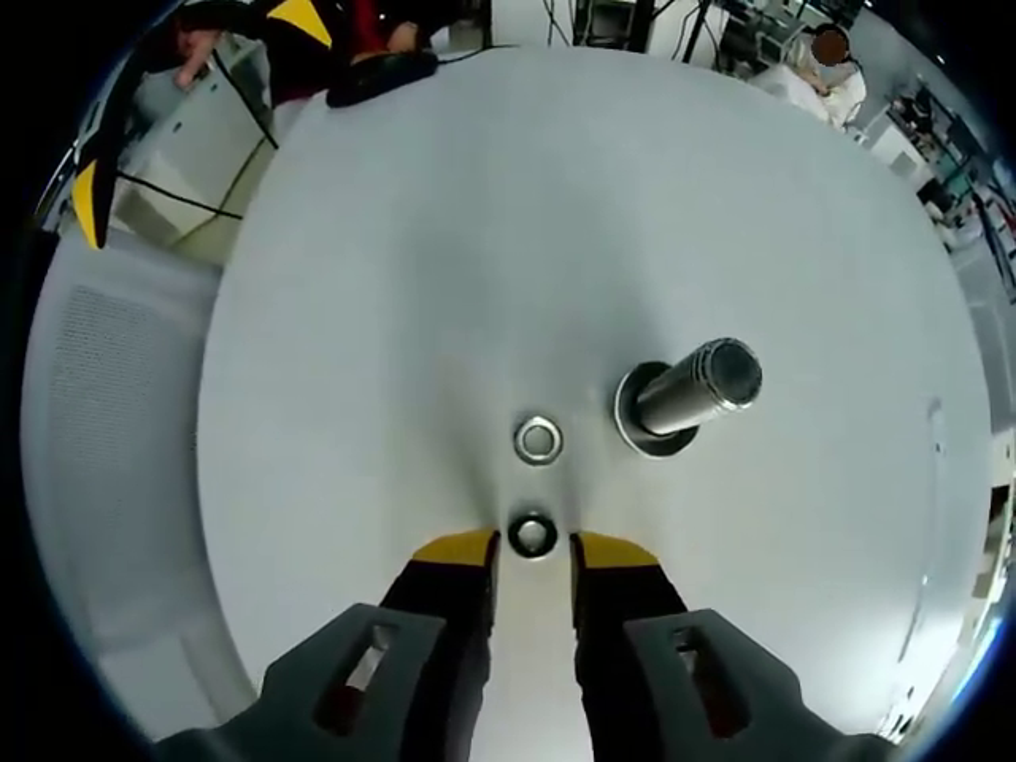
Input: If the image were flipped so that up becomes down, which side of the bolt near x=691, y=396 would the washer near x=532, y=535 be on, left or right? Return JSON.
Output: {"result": "left"}
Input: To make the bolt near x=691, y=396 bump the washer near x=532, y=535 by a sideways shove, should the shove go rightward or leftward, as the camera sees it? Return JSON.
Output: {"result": "leftward"}
